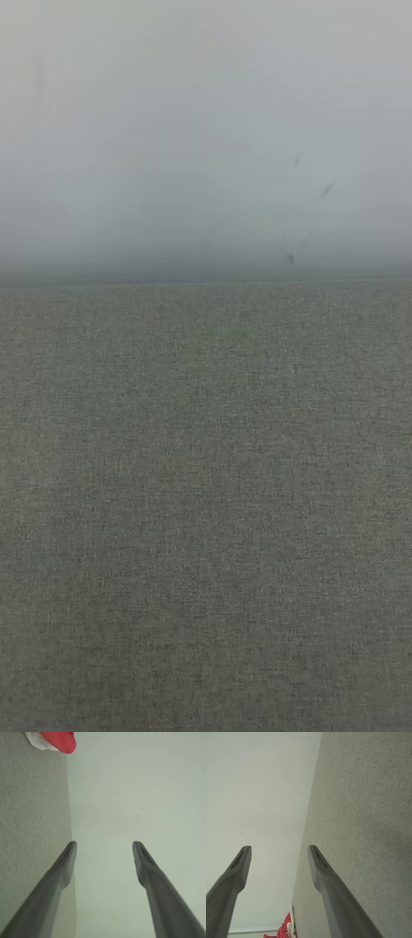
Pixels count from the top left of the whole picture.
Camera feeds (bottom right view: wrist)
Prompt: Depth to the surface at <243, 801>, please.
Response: Approximately 0.507 metres

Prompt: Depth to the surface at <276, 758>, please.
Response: Approximately 0.456 metres

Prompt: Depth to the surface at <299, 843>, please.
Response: Approximately 0.669 metres

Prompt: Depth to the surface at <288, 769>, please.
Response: Approximately 0.486 metres

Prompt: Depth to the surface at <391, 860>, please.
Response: Approximately 0.138 metres

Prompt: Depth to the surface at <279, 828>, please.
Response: Approximately 0.606 metres

